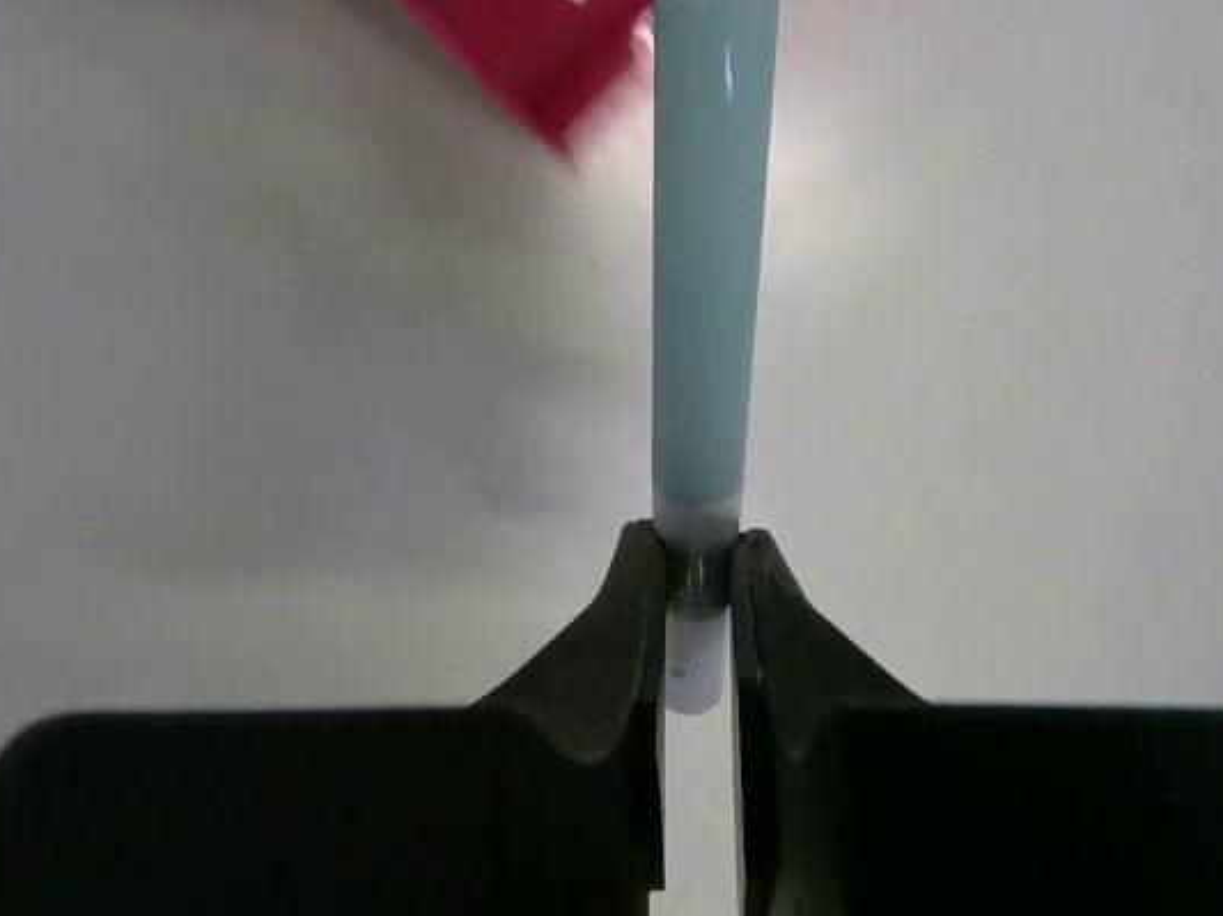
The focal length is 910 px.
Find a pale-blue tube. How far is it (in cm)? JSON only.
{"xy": [714, 10], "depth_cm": 9.6}
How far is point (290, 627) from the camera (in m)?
0.214
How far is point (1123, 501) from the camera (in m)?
0.274
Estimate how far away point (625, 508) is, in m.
0.228
